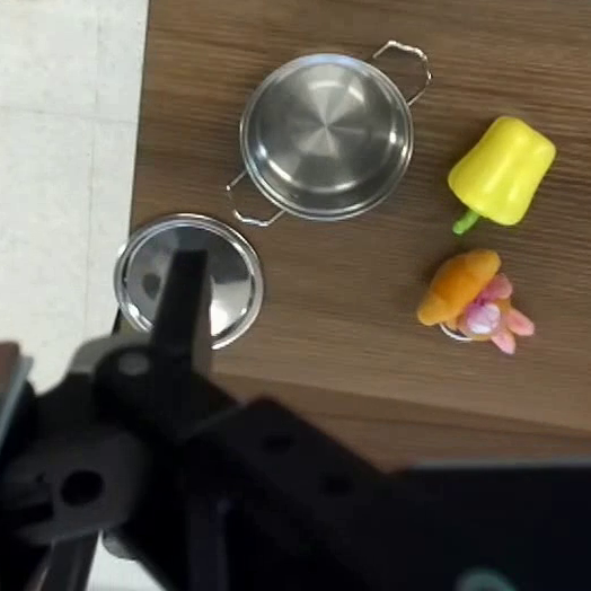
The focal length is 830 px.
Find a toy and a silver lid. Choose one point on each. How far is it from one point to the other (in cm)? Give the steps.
Toy: at (466, 305), depth: about 52.3 cm
Silver lid: at (186, 231), depth: about 53.8 cm
Difference across the image: about 18.5 cm
Depth difference = 53.8 - 52.3 = 1.5 cm
Total distance = sqrt(difference across the image^2 + depth difference^2) = sqrt(18.5^2 + 1.5^2) = 18.6 cm
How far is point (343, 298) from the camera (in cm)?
55.2
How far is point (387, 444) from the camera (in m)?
0.58
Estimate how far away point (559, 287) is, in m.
0.54
